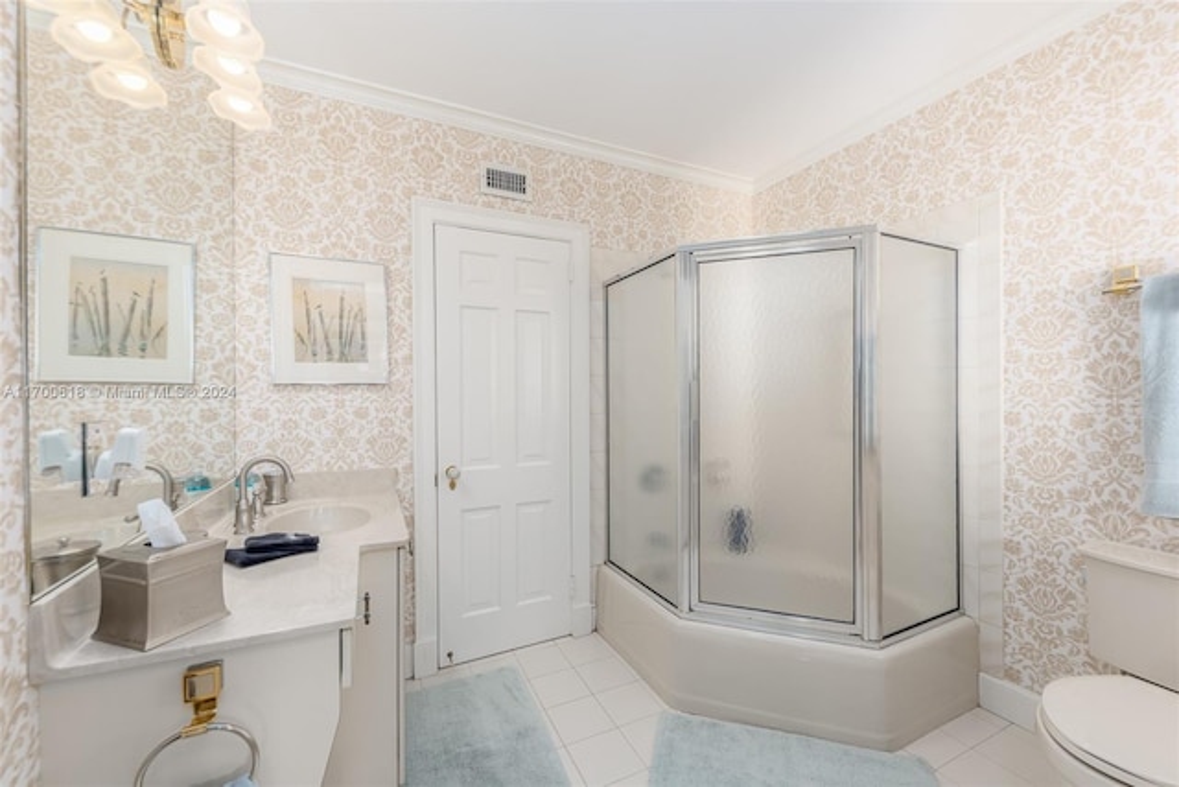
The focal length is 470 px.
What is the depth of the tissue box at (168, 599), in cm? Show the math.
Opposite edges: (100, 592), (224, 592)
Physical size ≈ 22.3 cm
Apparent size = 224 - 100 = 124 px
Distance = focal length * physical size / apparent size = 470 * 22.3 / 124 = 84.5 cm
